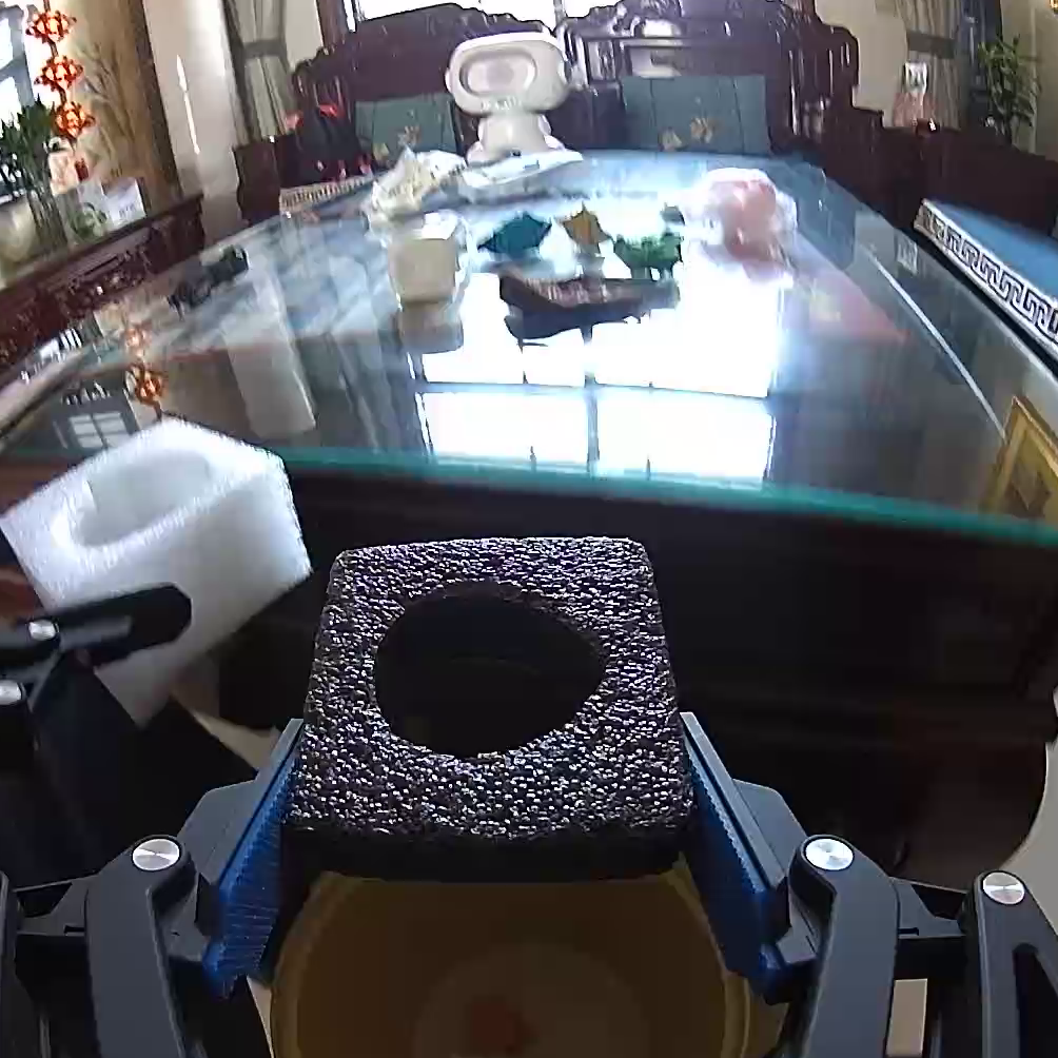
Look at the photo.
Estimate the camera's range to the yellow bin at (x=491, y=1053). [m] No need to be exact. Looks like 0.46 m.
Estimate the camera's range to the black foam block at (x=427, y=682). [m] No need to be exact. Looks like 0.14 m.
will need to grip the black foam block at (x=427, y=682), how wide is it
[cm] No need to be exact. My estimate is 6 cm.
